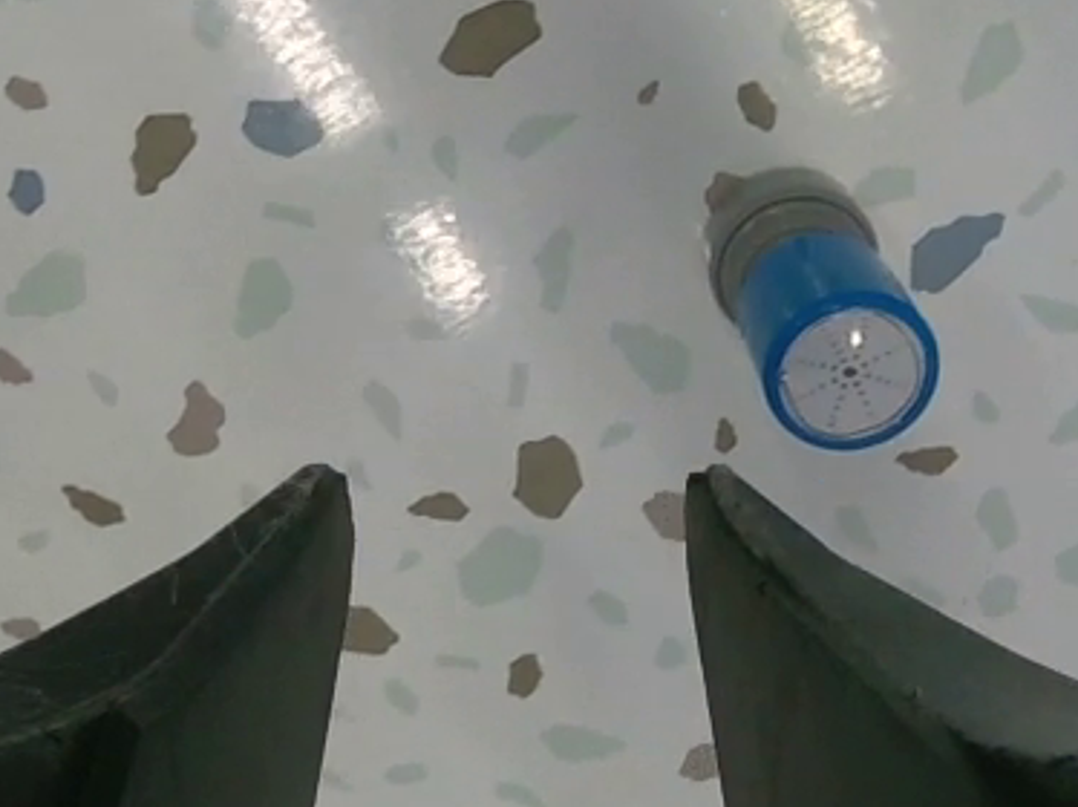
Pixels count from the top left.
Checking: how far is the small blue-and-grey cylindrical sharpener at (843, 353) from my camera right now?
Approximately 17.3 centimetres.

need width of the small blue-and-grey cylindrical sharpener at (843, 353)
Best guess: 2.5 centimetres.

